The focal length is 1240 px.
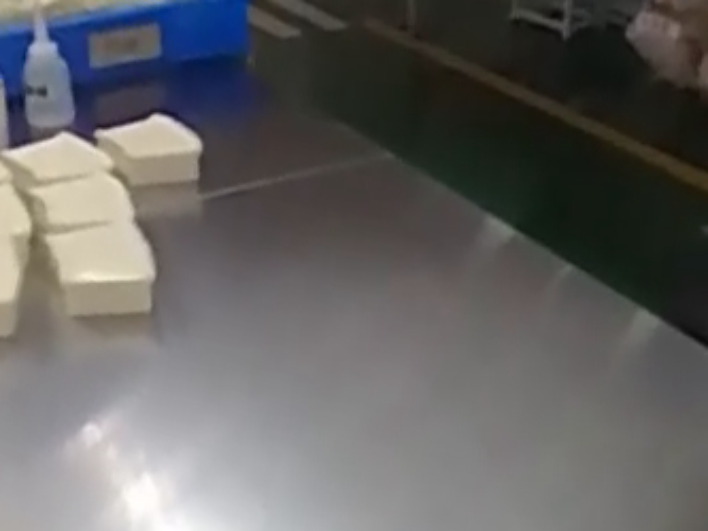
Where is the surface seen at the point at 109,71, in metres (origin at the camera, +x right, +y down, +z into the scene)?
(-0.343, -0.273, 1.738)

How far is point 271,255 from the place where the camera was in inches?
51.73

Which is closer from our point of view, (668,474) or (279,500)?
(668,474)

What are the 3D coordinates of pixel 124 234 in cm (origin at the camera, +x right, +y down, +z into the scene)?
(-21.3, -2.9, 115.5)

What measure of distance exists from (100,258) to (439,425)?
44.9cm

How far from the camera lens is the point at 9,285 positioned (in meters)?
1.109

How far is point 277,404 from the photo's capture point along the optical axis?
1.420 m

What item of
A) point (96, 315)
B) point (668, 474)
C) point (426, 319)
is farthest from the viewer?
point (426, 319)

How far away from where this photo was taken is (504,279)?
4.413 ft

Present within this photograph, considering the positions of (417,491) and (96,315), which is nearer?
(96,315)

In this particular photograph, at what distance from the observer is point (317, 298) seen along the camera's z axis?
1356mm

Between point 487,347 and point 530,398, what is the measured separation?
71 mm

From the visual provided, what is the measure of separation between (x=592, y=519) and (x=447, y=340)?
246mm

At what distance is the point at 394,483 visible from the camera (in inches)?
56.45

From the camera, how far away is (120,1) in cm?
164.1

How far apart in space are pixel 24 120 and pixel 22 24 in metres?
0.125

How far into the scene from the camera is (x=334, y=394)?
1392 millimetres

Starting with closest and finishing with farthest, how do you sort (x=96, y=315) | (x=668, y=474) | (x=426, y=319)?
(x=96, y=315)
(x=668, y=474)
(x=426, y=319)

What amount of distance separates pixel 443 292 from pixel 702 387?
1.003ft

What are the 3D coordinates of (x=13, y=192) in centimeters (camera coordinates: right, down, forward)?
(-34.9, -7.6, 128.0)

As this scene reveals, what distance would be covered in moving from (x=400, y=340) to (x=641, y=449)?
295 mm

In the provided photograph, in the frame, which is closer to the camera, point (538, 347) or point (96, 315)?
point (96, 315)

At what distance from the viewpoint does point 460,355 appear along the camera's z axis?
1375 millimetres
